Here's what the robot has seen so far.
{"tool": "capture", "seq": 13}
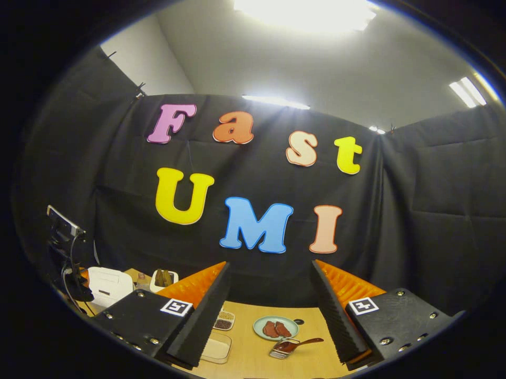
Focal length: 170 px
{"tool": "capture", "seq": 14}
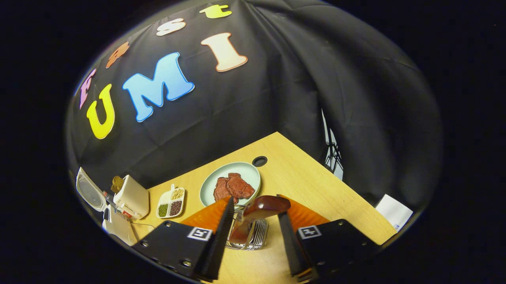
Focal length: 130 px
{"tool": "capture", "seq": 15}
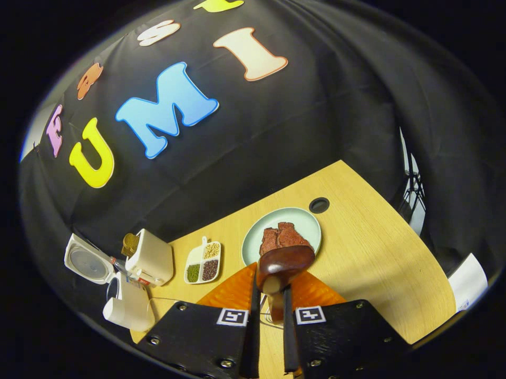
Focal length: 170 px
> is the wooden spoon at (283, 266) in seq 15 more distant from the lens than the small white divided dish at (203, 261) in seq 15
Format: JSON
{"answer": false}
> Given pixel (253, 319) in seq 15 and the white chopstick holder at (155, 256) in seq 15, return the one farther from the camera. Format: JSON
{"answer": "white chopstick holder at (155, 256) in seq 15"}
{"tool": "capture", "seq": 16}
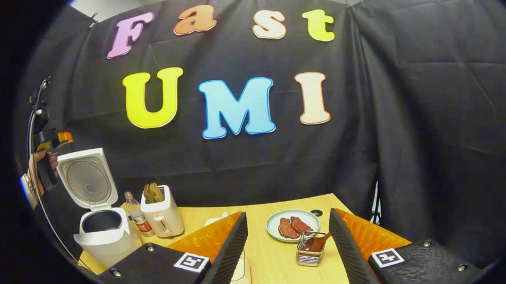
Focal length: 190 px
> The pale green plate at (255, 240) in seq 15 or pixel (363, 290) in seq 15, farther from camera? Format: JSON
{"answer": "pale green plate at (255, 240) in seq 15"}
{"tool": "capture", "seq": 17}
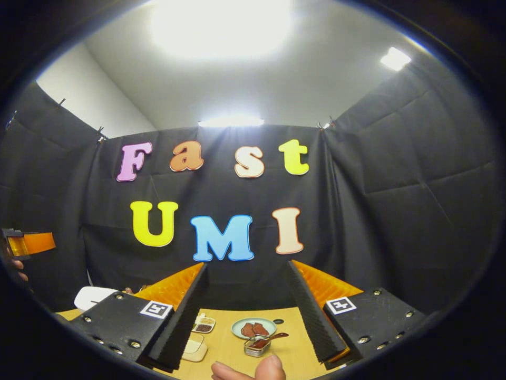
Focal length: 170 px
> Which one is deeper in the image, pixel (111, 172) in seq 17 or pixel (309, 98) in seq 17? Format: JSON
{"answer": "pixel (309, 98) in seq 17"}
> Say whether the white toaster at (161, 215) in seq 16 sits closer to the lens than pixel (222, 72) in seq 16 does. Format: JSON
{"answer": true}
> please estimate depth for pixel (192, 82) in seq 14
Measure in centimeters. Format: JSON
{"answer_cm": 47.6}
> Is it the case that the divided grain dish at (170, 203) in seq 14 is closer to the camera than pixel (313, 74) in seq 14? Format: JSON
{"answer": true}
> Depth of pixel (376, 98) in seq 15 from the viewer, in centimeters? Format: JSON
{"answer_cm": 36.4}
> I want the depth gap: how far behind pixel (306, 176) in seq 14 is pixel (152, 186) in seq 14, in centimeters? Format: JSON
{"answer_cm": 22.5}
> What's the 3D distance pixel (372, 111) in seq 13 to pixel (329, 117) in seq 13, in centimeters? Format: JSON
{"answer_cm": 207.6}
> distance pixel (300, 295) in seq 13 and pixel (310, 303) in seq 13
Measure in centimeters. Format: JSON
{"answer_cm": 10.3}
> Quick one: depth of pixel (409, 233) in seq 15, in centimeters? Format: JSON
{"answer_cm": 21.3}
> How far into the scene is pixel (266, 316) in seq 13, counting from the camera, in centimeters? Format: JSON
{"answer_cm": 58.2}
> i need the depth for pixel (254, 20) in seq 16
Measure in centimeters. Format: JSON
{"answer_cm": 74.8}
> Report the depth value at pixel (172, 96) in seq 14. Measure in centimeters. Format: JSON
{"answer_cm": 46.8}
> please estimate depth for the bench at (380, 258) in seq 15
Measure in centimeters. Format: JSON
{"answer_cm": 22.4}
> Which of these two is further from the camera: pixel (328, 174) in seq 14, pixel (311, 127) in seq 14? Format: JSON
{"answer": "pixel (311, 127) in seq 14"}
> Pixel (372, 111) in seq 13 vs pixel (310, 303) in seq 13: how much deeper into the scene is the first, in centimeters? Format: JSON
{"answer_cm": 130.2}
